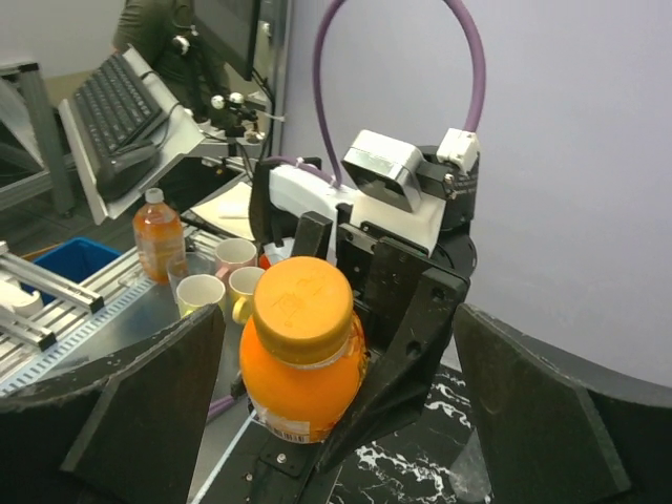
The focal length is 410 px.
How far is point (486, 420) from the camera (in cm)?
11.3
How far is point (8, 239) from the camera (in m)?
2.052
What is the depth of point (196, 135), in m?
0.570
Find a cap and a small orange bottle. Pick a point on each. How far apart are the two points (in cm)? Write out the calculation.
Cap: at (301, 315), depth ≈ 15.5 cm
Small orange bottle: at (301, 343), depth ≈ 15.2 cm
Difference in the image plane ≈ 1.0 cm
Depth difference = 15.5 - 15.2 = 0.3 cm
Straight-line distance = √(difference in the image plane² + depth difference²) = √(1.0² + 0.3²) = 1.0 cm
